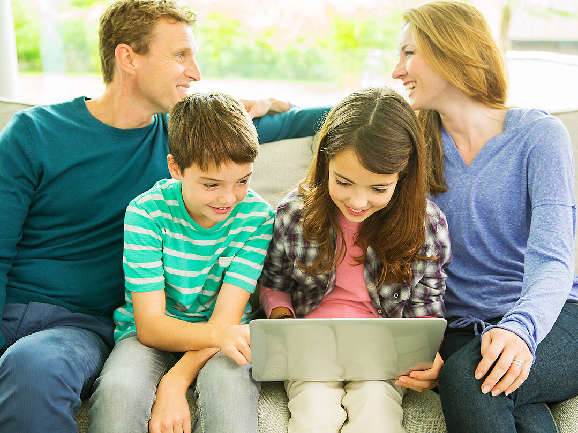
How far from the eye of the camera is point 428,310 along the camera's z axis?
138 cm

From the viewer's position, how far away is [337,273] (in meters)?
1.41

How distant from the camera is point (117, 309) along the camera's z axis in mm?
1464

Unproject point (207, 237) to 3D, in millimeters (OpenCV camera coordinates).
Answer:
(-211, 56, 1352)

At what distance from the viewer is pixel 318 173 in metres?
1.36

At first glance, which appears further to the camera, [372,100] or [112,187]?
[112,187]

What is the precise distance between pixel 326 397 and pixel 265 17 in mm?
2539

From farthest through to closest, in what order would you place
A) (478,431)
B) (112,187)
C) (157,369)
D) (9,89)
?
(9,89) > (112,187) > (157,369) > (478,431)

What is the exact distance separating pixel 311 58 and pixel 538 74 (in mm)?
1360

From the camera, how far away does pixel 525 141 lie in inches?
56.7

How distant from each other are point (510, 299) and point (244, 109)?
2.82 feet

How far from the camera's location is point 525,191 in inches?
56.4

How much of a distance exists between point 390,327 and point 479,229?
56cm

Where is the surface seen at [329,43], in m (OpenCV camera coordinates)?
(0.24, -1.06, 3.17)

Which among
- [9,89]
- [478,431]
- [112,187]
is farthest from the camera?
[9,89]

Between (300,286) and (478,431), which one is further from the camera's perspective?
(300,286)

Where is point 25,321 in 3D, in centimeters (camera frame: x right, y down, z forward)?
(-68, 27, 136)

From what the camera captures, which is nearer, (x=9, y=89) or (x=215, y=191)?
(x=215, y=191)

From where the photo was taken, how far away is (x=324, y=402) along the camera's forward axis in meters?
1.19

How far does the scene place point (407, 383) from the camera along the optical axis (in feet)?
3.89

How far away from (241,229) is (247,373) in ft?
1.20

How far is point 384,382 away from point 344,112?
2.15 feet

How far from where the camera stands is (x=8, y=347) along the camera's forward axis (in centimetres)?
131
